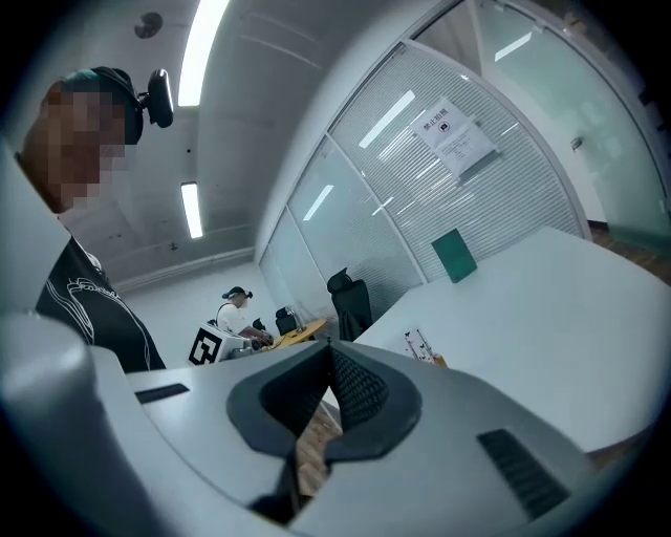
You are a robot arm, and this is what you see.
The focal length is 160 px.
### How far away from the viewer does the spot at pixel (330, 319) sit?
209.3cm.

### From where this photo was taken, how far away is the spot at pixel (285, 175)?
200.5cm.

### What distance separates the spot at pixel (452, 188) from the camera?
79.5cm.

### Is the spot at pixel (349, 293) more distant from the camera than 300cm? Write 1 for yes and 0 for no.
0

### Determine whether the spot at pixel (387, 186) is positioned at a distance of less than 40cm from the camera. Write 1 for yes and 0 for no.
0

